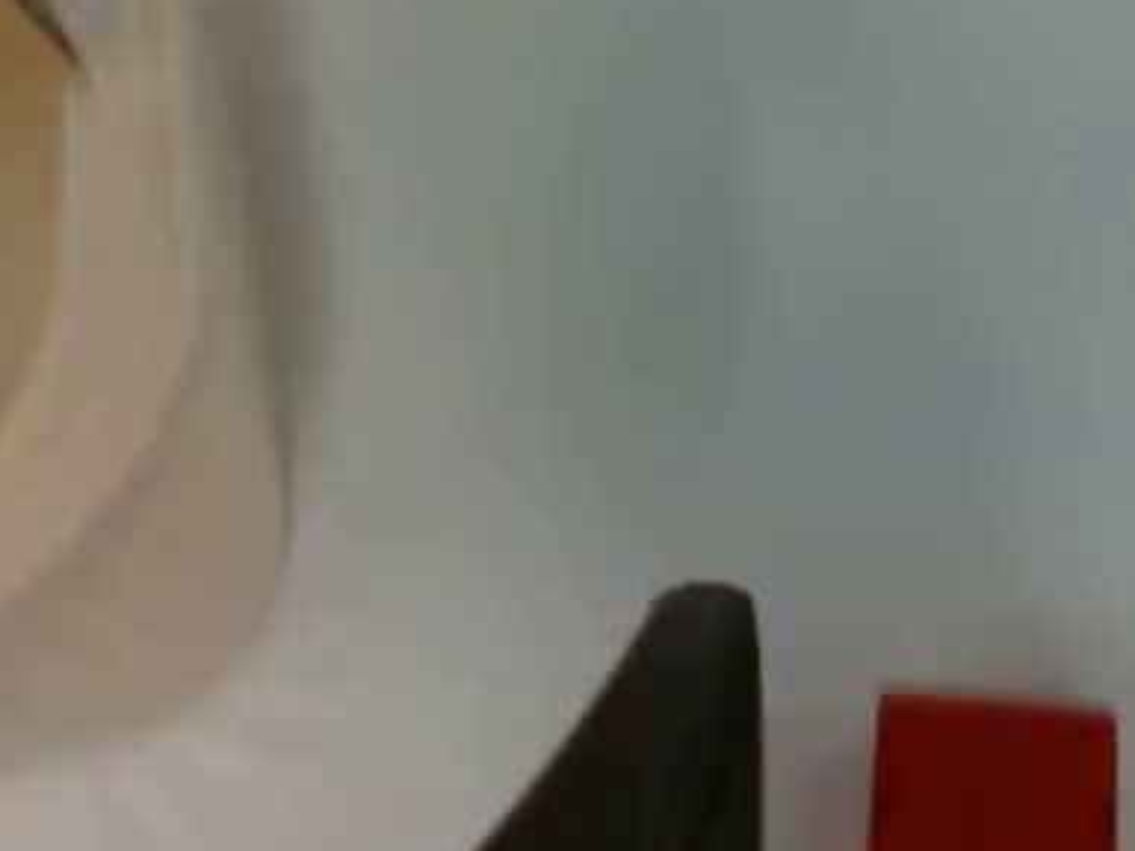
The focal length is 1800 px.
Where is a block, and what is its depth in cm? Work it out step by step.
Pixel: (991, 784)
Edge pixels: (873, 787), (1115, 787)
Span in the image = 1115 - 873 = 242 px
Physical span ≈ 4.8 cm
Depth = focal length × physical span / span in the image = 1800 × 4.8 / 242 = 35.7 cm
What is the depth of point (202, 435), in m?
0.354
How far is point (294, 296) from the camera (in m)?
0.469
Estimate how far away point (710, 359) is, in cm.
46.0
